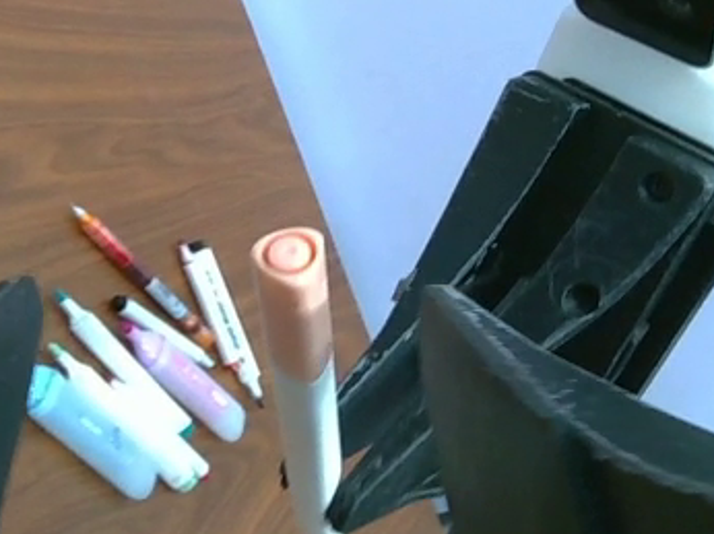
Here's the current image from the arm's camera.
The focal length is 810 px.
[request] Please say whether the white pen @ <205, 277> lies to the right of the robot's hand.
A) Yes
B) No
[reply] B) No
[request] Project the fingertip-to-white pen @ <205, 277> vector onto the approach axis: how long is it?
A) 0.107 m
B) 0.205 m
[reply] B) 0.205 m
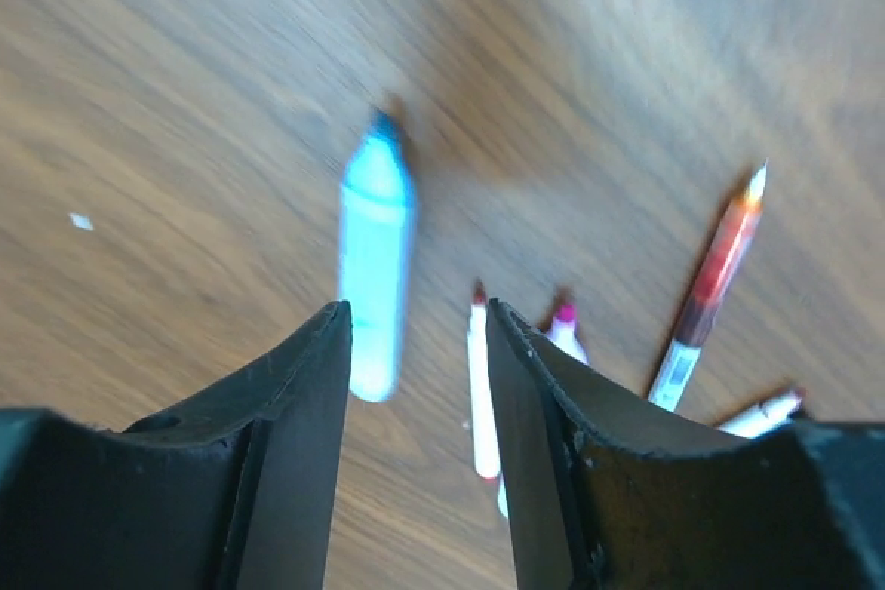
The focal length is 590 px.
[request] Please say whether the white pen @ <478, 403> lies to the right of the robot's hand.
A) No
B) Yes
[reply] B) Yes
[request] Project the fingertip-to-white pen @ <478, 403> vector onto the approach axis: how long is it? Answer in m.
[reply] 0.012 m
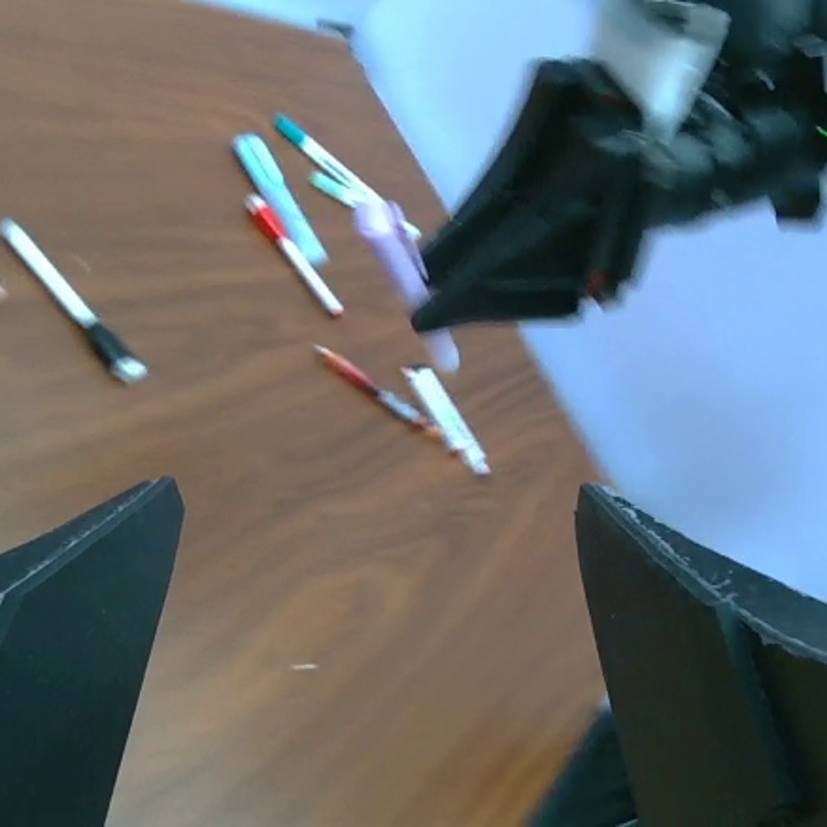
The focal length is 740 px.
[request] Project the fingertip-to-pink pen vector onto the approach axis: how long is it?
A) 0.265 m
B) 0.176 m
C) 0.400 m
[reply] B) 0.176 m
